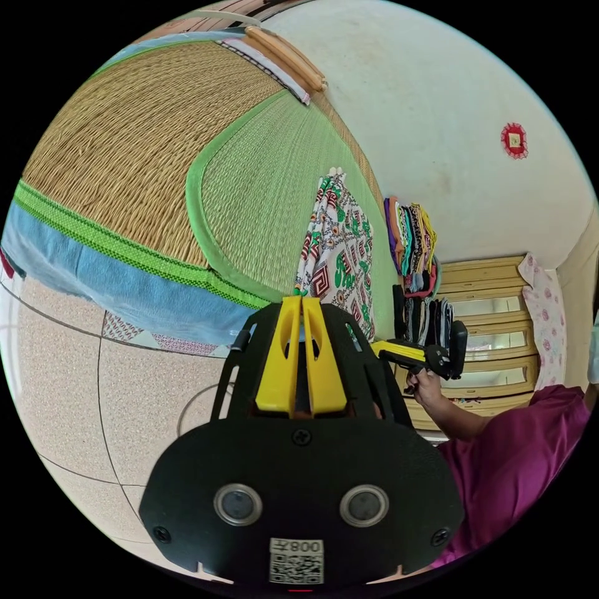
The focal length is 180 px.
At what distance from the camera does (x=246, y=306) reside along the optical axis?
22.4 cm

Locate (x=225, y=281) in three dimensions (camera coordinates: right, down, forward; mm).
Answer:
(-94, -28, 200)

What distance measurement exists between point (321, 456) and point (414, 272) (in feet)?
6.183

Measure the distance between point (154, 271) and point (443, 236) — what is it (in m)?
2.644

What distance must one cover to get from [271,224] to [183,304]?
18.4 cm

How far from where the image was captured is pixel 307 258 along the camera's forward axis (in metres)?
0.328

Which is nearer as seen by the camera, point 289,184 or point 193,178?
point 193,178

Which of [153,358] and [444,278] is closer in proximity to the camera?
[153,358]

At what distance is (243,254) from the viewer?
0.220 metres

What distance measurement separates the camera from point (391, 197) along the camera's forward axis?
140.6 cm

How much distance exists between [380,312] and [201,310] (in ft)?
2.713

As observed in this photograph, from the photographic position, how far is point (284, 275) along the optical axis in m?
0.281

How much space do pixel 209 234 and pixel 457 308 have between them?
2.889m

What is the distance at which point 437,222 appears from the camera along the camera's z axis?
1546 millimetres

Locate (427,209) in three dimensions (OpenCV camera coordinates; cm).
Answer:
(132.8, -101.7, 143.0)

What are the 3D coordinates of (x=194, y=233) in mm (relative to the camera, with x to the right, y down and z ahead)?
(-122, -80, 166)

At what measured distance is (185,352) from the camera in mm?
798

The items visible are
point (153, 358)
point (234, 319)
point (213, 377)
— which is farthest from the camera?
point (213, 377)

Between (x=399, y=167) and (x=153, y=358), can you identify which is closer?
(x=153, y=358)

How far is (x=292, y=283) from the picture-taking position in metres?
0.294

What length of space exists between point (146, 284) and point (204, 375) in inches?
36.60

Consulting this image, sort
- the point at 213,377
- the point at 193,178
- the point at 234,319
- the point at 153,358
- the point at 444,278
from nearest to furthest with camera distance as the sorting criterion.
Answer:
1. the point at 193,178
2. the point at 234,319
3. the point at 153,358
4. the point at 213,377
5. the point at 444,278

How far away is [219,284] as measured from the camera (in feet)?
0.631
